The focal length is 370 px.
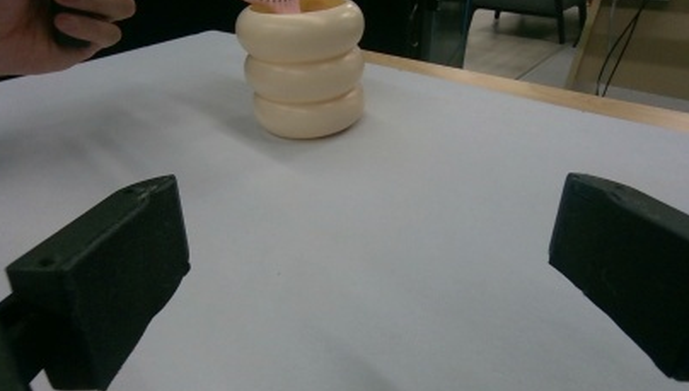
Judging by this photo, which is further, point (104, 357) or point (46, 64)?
point (46, 64)

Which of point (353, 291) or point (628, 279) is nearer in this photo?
point (628, 279)

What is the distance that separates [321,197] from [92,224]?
18.7 centimetres

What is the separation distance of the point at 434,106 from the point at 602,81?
126.7cm

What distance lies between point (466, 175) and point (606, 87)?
134.6 centimetres

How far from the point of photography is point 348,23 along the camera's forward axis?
0.275 metres

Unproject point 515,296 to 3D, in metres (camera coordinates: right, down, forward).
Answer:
(0.084, 0.049, 0.181)

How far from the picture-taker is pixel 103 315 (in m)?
0.063

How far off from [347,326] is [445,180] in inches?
5.28

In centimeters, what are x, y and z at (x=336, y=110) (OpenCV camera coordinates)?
(-0.6, -7.0, 30.5)

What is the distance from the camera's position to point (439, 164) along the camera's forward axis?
27.7cm

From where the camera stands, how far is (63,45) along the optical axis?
11.40 inches

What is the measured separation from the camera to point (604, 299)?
7.6cm

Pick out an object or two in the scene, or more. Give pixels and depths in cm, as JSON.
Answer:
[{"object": "cup", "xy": [302, 70], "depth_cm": 28.1}]

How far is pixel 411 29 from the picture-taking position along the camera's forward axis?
5.016ft

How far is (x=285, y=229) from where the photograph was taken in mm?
227

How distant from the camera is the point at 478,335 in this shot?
165mm

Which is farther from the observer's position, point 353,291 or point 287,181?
point 287,181
